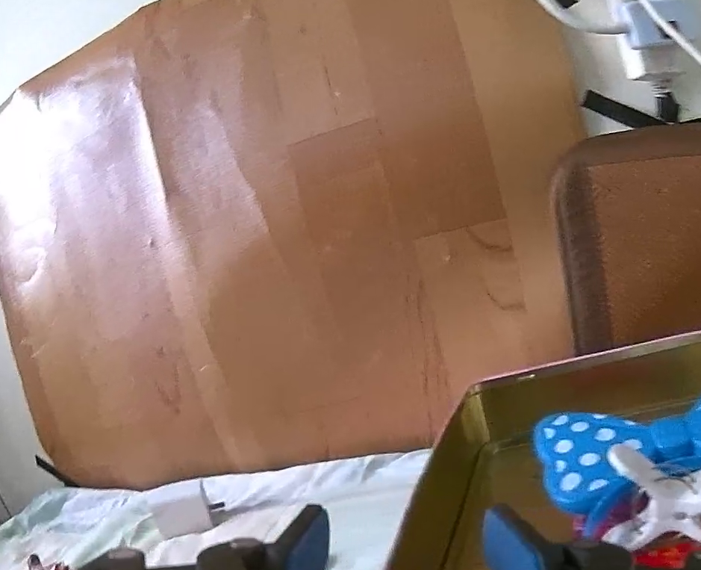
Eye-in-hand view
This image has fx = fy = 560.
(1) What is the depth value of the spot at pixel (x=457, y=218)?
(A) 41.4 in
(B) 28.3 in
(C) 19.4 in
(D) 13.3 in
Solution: C
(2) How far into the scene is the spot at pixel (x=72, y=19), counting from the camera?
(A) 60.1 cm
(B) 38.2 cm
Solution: A
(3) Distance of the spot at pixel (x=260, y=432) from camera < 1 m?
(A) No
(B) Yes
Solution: B
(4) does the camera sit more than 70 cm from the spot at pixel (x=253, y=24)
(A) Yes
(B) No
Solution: B
